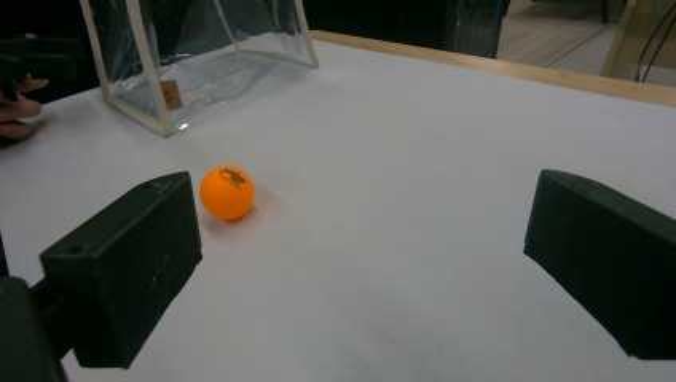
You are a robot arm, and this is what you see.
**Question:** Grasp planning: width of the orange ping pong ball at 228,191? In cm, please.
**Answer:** Maybe 3.8 centimeters.

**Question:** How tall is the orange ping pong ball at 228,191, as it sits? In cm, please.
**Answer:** Its top is 3.9 centimeters up.

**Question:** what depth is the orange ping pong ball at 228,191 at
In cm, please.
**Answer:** Estimated at 24.5 centimeters.

